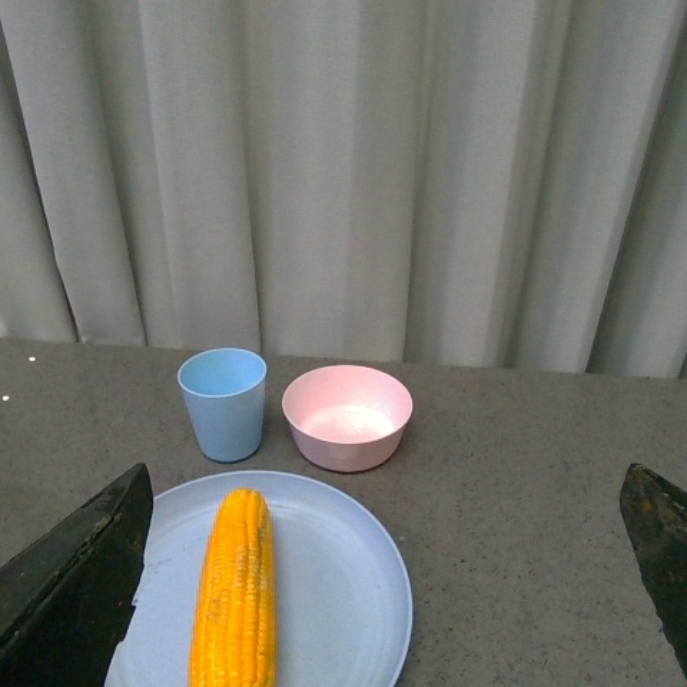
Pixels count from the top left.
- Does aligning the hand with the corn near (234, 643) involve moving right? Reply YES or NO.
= NO
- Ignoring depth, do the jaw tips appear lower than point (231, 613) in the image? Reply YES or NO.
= NO
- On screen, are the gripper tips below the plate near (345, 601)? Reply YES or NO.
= NO
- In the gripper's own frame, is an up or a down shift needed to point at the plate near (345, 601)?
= down
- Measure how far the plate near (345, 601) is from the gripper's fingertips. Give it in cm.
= 32.0
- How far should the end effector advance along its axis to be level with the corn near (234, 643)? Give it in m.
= 0.108
